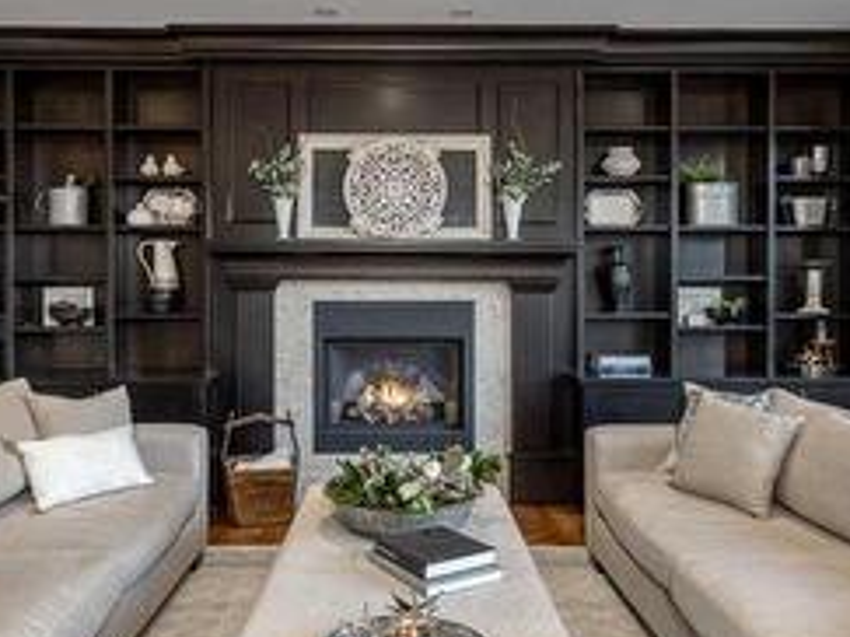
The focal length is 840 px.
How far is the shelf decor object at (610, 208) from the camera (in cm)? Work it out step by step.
Opposite edges: (584, 208), (642, 208)
Real size: about 34.0 cm
Apparent size = 642 - 584 = 58 px
Distance = focal length * real size / apparent size = 840 * 34.0 / 58 = 492.4 cm
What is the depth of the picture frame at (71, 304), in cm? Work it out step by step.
Opposite edges: (39, 307), (96, 307)
Real size: about 34.1 cm
Apparent size = 96 - 39 = 57 px
Distance = focal length * real size / apparent size = 840 * 34.1 / 57 = 502.5 cm
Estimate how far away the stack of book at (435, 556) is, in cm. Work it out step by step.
Opposite edges: (385, 570), (494, 546)
Real size: about 30.2 cm
Apparent size = sqrt((494 - 385)^2 + (570 - 546)^2) = 112 px
Distance = focal length * real size / apparent size = 840 * 30.2 / 112 = 226.5 cm
